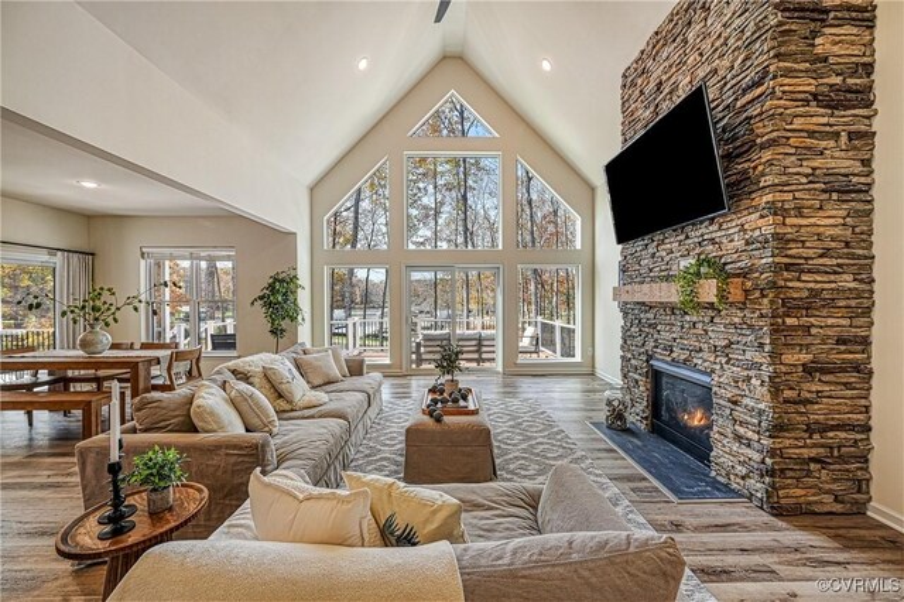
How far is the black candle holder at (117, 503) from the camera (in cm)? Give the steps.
Edge pixels: (121, 439), (105, 540)
Actual span ≈ 39.1 cm
Span in pixels = √((121 − 105)² + (540 − 439)²) = 102 px
Focal length ≈ 440 px
Depth = focal length × actual span ÷ span in pixels = 440 × 39.1 ÷ 102 = 168.7 cm
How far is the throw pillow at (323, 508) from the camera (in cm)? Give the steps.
Edge pixels: (250, 505), (371, 513)
Actual span ≈ 35.1 cm
Span in pixels = √((371 − 250)² + (513 − 505)²) = 121 px
Depth = focal length × actual span ÷ span in pixels = 440 × 35.1 ÷ 121 = 127.6 cm
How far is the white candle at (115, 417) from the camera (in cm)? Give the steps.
Edge pixels: (114, 382), (114, 461)
Actual span ≈ 30.8 cm
Span in pixels = 461 − 382 = 79 px
Depth = focal length × actual span ÷ span in pixels = 440 × 30.8 ÷ 79 = 171.5 cm
